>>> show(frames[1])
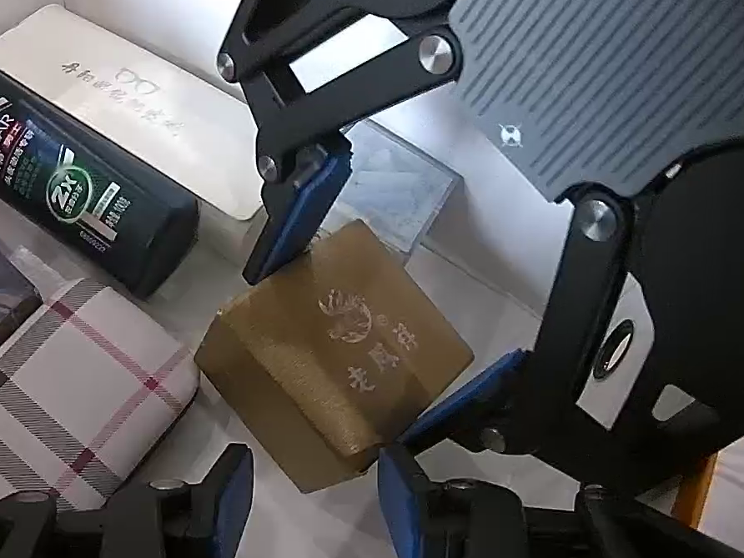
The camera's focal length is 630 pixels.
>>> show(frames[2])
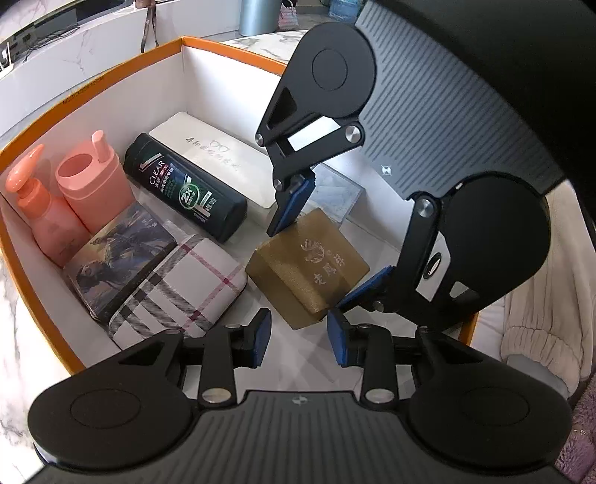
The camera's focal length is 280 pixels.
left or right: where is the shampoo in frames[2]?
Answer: left
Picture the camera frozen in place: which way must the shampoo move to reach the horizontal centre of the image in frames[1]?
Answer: right
